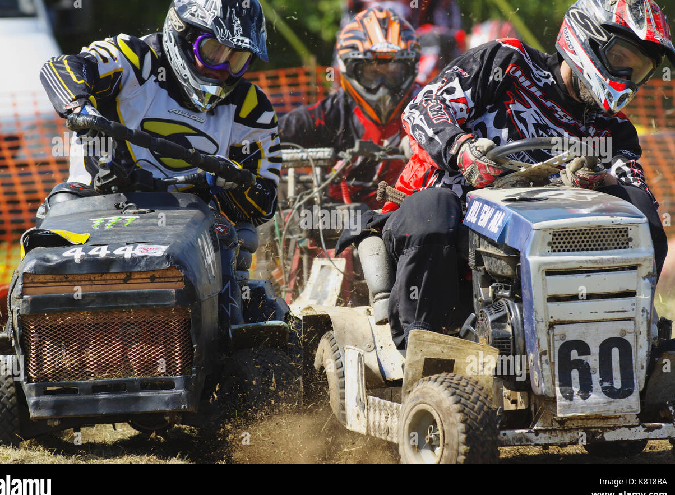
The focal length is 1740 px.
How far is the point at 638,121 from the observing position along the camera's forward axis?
75.9 ft

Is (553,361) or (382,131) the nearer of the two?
(553,361)

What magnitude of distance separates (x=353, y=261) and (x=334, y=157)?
4.23ft

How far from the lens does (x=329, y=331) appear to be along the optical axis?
8852 mm

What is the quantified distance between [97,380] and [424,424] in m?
1.43

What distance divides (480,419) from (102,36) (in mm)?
30183

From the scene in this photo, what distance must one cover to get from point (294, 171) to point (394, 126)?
1595 mm

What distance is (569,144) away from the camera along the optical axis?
725 cm

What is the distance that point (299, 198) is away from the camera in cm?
1455

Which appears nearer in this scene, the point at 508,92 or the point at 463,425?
the point at 463,425

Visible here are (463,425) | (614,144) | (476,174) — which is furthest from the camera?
(614,144)

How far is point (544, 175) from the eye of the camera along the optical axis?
724 cm

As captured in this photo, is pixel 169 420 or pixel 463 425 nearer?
pixel 463 425

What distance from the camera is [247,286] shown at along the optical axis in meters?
9.04

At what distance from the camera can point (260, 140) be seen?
9.91m

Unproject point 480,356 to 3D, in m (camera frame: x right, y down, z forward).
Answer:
(0.52, 0.40, 6.31)

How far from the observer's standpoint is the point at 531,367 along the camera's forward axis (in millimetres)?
6253

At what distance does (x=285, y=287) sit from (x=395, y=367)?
682cm

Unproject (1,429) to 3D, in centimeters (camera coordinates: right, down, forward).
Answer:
(-140, 76, 726)

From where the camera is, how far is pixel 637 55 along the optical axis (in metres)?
7.65

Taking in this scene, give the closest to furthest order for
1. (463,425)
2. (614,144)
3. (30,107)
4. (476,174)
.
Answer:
(463,425), (476,174), (614,144), (30,107)

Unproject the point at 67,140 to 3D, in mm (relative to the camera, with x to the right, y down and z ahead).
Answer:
(-2341, -929, 15100)

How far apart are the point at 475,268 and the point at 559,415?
1155 mm
